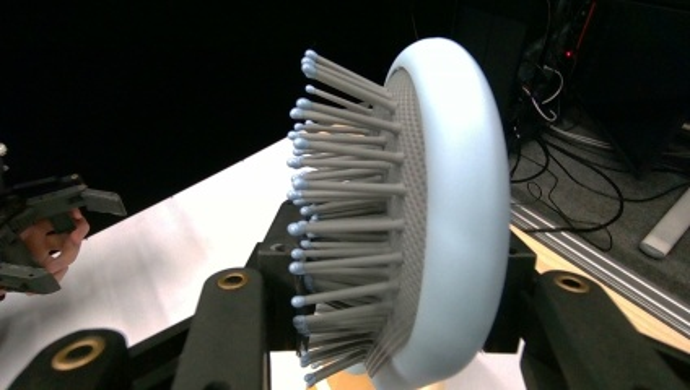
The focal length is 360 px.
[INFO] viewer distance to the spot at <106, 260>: 47.5 centimeters
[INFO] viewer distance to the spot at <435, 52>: 7.1 centimeters
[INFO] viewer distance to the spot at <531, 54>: 129.1 centimeters
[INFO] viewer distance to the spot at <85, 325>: 41.1 centimeters
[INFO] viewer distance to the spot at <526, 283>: 7.5 centimeters
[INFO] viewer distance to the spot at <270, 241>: 8.1 centimeters
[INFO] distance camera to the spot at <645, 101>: 115.7 centimeters
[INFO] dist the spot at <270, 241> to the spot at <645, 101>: 150.8 centimeters
